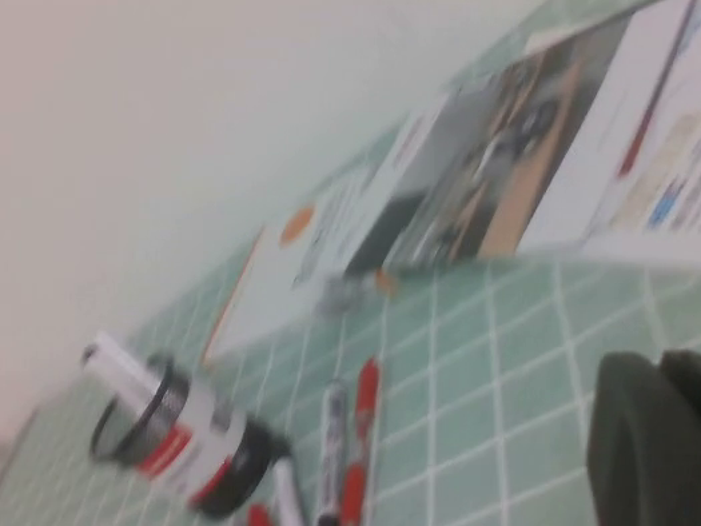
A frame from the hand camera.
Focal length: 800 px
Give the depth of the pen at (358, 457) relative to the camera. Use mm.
496 millimeters
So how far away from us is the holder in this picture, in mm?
557 millimeters
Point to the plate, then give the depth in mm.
I don't see a plate.
